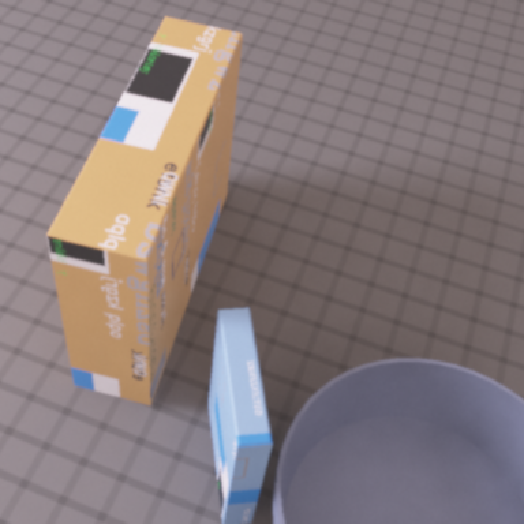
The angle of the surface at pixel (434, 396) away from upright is 10°.
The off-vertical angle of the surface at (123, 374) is 0°.
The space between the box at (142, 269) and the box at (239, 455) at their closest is 3 centimetres.
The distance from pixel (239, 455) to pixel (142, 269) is 8 centimetres.
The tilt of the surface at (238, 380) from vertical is 89°.
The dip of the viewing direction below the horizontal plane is 51°.
